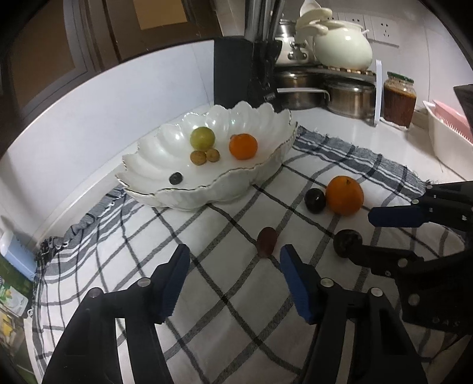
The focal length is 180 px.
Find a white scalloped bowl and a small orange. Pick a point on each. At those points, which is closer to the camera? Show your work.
White scalloped bowl: pixel (207, 189), depth: about 17.0 cm
Small orange: pixel (243, 146), depth: about 27.0 cm
Depths: 17.0 < 27.0
Closer: white scalloped bowl
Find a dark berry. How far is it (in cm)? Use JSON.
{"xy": [175, 178], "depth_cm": 27.3}
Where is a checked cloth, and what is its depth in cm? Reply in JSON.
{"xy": [124, 236], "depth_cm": 22.8}
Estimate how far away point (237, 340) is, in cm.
11.7
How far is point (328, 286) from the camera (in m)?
0.069
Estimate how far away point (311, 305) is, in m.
0.063
